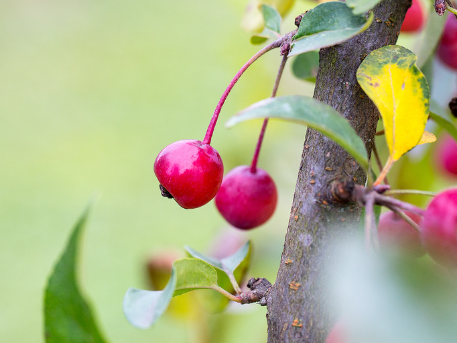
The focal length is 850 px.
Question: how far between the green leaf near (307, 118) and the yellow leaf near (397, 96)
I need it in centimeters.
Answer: 4.1

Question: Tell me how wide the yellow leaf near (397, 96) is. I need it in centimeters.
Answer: 1.6

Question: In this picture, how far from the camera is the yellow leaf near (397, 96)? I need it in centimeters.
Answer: 24.2

